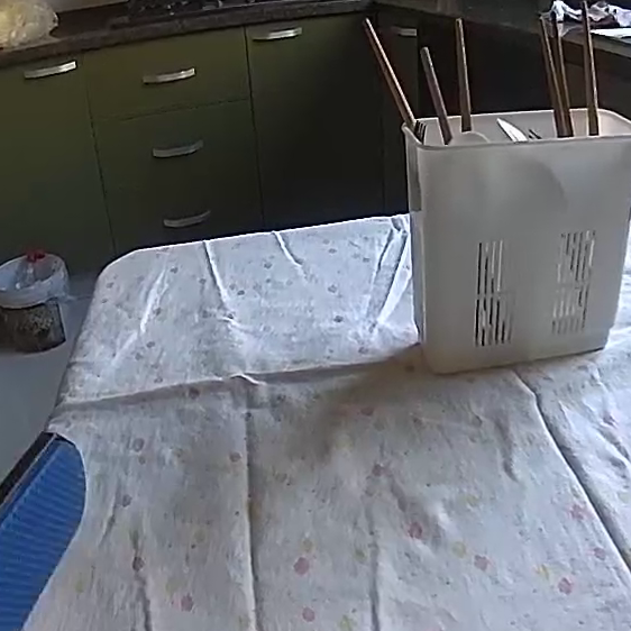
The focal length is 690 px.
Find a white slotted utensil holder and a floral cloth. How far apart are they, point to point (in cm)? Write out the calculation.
White slotted utensil holder: pixel (523, 246), depth ≈ 41.2 cm
Floral cloth: pixel (372, 593), depth ≈ 29.5 cm
Gap across the image ≈ 18.7 cm
Depth gap = 41.2 - 29.5 = 11.7 cm
Total distance = √(gap across the image² + depth gap²) = √(18.7² + 11.7²) = 22.1 cm
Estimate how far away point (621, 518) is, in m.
0.32
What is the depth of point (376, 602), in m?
0.29
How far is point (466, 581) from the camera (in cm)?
29.9
